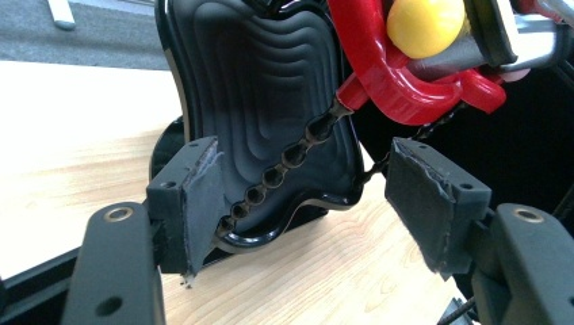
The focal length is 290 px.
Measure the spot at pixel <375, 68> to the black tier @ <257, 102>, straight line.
21.7cm
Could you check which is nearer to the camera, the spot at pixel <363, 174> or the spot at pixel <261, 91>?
The spot at pixel <261, 91>
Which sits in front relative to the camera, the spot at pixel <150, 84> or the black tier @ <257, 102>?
The black tier @ <257, 102>
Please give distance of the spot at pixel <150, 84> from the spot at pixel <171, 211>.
46.3cm
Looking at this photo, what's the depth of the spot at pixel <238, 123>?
32.1cm
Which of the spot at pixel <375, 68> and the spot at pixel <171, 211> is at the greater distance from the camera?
The spot at pixel <375, 68>
